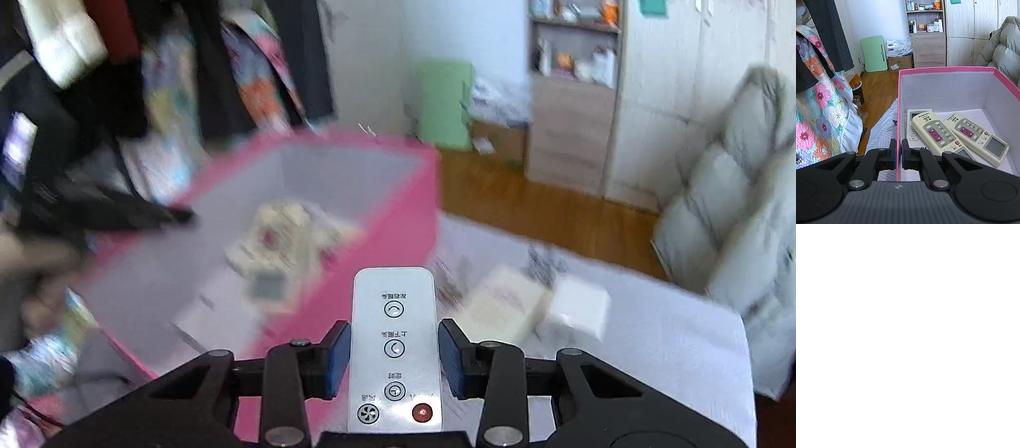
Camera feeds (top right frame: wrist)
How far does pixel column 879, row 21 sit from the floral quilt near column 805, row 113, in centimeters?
Around 179.8 centimeters.
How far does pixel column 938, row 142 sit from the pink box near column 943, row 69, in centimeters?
Around 13.4 centimeters.
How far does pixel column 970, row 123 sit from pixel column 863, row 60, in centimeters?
Around 230.9 centimeters.
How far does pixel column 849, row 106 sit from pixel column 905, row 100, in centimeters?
Around 86.6 centimeters.
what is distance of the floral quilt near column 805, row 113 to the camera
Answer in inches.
That's 23.9 inches.
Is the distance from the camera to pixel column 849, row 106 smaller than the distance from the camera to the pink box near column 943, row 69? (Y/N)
N.
